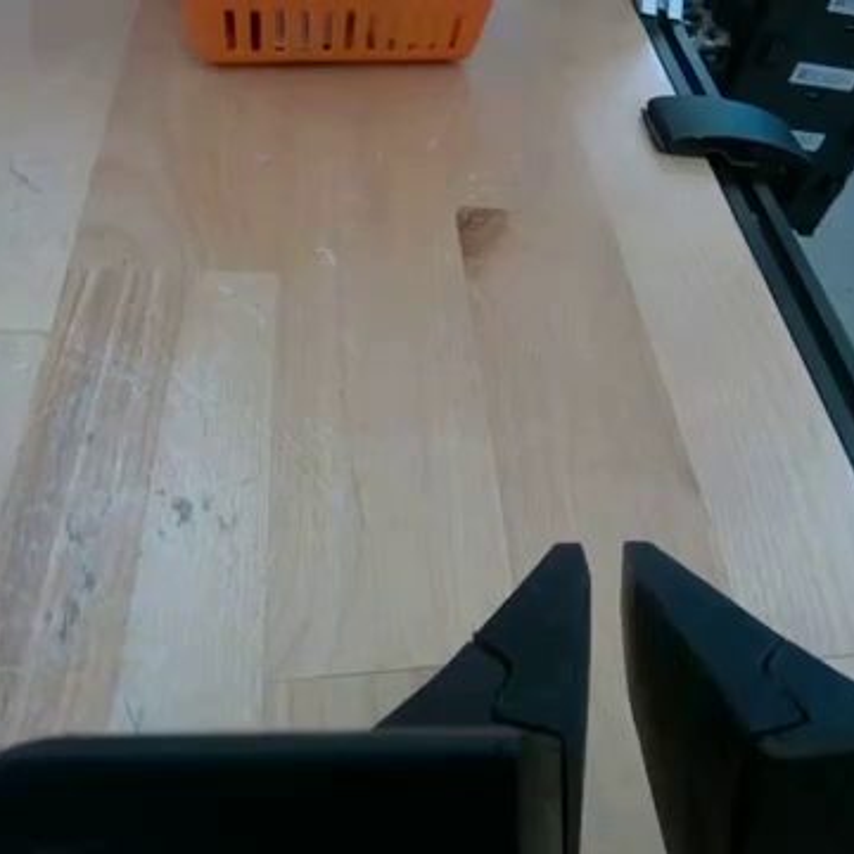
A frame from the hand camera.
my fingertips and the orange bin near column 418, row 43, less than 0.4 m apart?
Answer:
Yes.
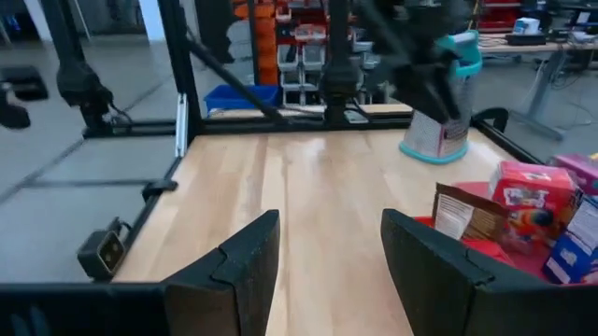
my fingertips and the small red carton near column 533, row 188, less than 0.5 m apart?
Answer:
Yes.
